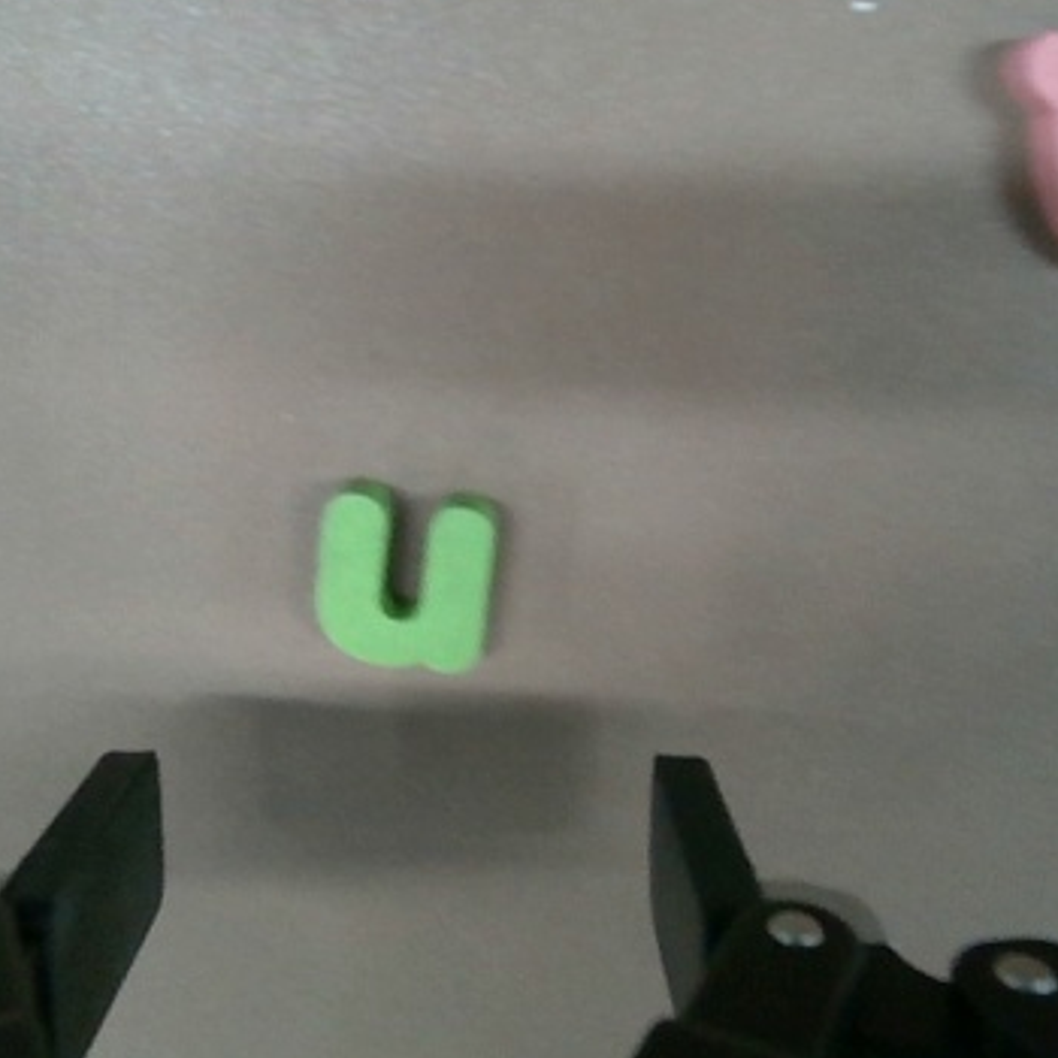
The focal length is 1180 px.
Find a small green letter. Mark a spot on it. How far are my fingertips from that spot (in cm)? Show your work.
Where the fingertips would meet: at (401, 845), depth: about 16.4 cm
Small green letter: at (436, 633), depth: about 16.1 cm
Forward = object depth - fingertip depth = 16.1 - 16.4 = -0.3 cm
Right of the fingertips: about 0.5 cm
Down from the fingertips: about -3.1 cm
Total distance = sqrt(forward^2 + right^2 + down^2) = sqrt((-0.3)^2 + 0.5^2 + (-3.1)^2) = 3.2 cm
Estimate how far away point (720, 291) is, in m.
0.156
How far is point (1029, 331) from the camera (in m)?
0.154
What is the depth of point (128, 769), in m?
0.149
